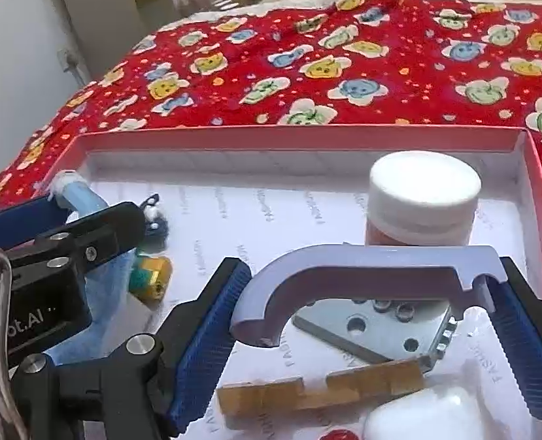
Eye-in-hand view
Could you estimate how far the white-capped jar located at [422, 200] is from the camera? 12.3 centimeters.
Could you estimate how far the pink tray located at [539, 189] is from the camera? 13.3 centimeters.
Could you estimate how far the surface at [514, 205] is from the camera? 16.3 centimeters.
